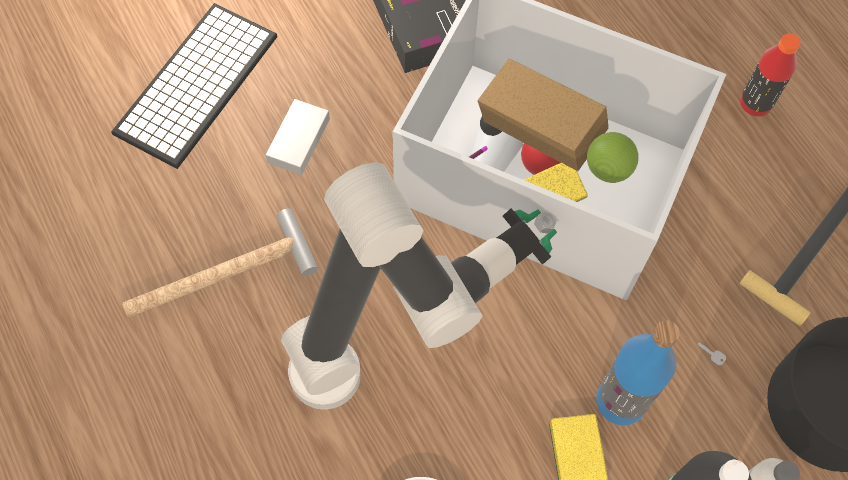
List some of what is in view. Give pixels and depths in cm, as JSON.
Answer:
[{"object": "keyboard", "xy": [194, 85], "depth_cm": 176.3}, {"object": "box", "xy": [297, 137], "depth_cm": 170.8}]

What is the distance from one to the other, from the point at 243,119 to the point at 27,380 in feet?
1.763

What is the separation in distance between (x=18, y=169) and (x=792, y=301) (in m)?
1.246

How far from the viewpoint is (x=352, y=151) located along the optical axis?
1.730 m

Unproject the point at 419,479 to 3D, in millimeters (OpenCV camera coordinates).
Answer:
(-6, 336, 1470)

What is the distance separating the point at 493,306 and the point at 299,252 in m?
0.312

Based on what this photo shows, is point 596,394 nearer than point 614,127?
Yes

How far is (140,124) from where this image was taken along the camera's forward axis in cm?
172.6

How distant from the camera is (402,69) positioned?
179.9cm

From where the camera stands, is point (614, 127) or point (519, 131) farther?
point (614, 127)

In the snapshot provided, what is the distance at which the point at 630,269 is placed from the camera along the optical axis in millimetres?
1532

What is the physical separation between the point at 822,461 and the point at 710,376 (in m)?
0.194

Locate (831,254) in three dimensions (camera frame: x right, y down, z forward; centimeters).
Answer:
(64.7, 2.3, 166.5)

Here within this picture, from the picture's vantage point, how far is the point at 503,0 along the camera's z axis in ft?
5.288

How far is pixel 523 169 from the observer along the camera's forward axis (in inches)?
67.62

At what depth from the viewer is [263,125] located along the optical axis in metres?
1.749

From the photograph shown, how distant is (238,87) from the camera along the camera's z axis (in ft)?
5.820
